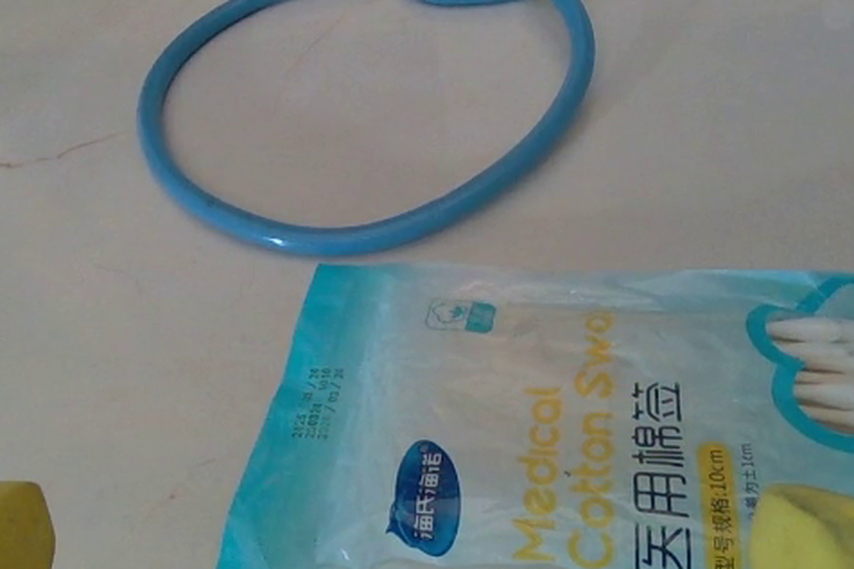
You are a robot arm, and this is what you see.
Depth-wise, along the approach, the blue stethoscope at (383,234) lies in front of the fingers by 0.122 m.
